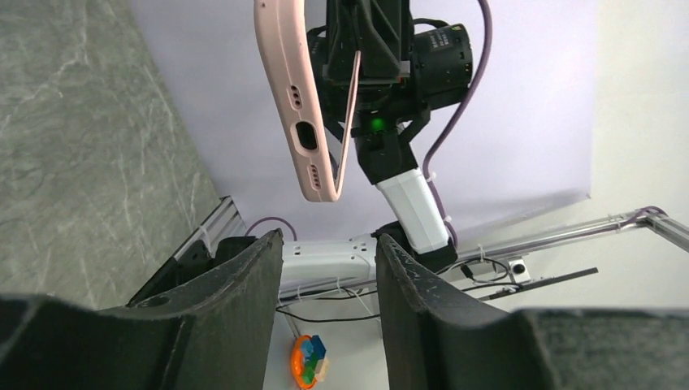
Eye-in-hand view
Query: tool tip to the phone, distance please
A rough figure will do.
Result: 52 mm
